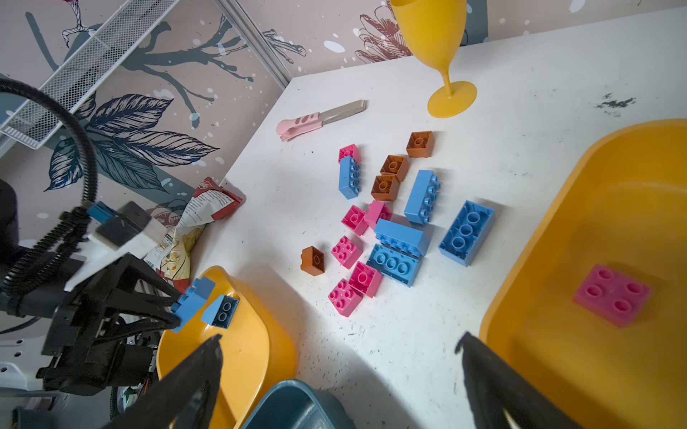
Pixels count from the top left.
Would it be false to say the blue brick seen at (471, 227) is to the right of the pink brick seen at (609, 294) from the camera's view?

yes

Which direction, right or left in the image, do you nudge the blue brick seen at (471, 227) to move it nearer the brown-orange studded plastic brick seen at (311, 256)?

left

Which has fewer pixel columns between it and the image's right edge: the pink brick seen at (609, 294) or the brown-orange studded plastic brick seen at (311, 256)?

the pink brick

